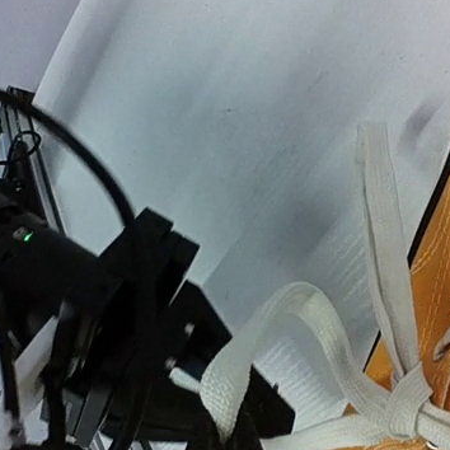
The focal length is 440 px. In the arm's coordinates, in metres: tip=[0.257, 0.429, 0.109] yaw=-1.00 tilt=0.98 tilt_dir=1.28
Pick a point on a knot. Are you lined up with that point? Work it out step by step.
Knot: pixel (411, 393)
Spot straight below the gripper: (408, 364)
Offset right in the image: about 0.030 m
Offset up in the image: about 0.004 m
Image right, in the arm's axes = (cos(yaw), sin(yaw)) = (cos(-1.00), sin(-1.00)) = (0.540, -0.841)
Image up, in the arm's axes = (-sin(yaw), cos(yaw)) = (0.841, 0.540)
Move = offset right * image right + offset up * image up = 0.030 * (0.540, -0.841) + 0.004 * (0.841, 0.540) = (0.020, -0.023) m
Target = tip + move = (0.257, 0.429) + (0.020, -0.023) = (0.277, 0.406) m
Length of the move = sqrt(0.020^2 + (-0.023)^2) = 0.030 m
Lined up (within 0.02 m)? 0.030 >= 0.02, so no
